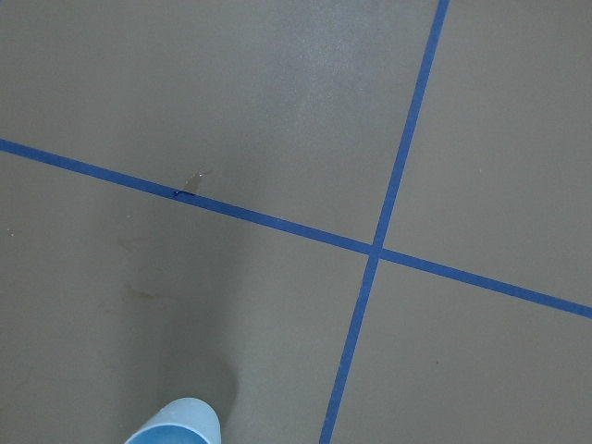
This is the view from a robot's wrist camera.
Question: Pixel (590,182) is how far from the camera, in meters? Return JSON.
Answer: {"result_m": 0.425}

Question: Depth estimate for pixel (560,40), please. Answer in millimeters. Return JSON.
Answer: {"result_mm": 431}

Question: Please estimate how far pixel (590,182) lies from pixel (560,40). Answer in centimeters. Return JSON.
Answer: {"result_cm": 14.8}

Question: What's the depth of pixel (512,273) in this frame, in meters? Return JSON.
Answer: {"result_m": 0.413}

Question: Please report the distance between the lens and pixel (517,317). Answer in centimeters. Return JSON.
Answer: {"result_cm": 41.1}

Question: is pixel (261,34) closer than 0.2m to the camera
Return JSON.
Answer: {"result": false}

